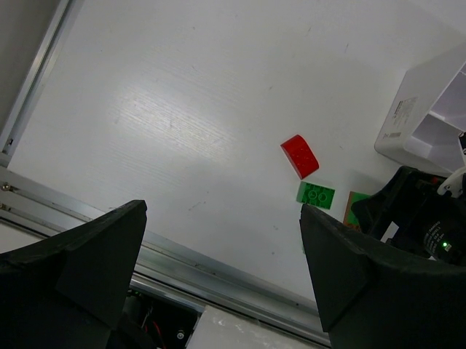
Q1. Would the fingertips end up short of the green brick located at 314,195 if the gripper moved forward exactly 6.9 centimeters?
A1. yep

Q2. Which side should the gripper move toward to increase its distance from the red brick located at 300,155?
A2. left

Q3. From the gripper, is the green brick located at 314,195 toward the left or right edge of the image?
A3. right

